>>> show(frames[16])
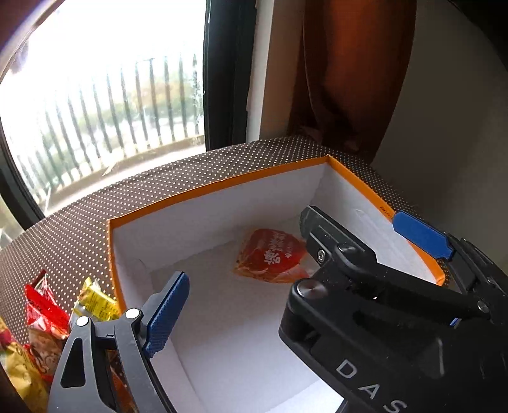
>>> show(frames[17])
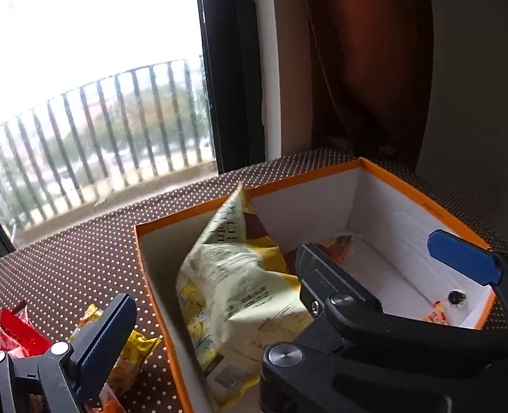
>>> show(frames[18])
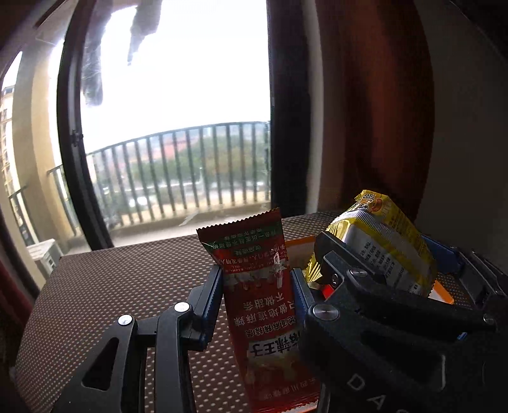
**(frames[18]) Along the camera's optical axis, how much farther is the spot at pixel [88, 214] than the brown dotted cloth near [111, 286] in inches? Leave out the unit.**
6.0

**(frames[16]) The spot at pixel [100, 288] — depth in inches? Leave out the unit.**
8.5

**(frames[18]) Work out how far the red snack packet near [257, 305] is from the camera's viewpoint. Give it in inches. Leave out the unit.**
3.9

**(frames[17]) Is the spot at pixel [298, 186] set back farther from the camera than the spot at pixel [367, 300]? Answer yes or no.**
Yes

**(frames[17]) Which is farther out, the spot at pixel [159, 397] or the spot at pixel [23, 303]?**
spot at pixel [23, 303]

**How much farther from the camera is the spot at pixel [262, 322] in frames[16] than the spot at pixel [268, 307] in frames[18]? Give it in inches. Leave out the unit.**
5.4

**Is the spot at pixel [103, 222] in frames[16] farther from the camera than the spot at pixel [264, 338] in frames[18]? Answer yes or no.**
Yes

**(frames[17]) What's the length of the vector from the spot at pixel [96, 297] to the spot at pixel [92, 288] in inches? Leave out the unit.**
0.9

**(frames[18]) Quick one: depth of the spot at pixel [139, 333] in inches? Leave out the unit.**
2.5

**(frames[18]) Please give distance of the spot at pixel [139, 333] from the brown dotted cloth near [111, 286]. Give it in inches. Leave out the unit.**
16.1

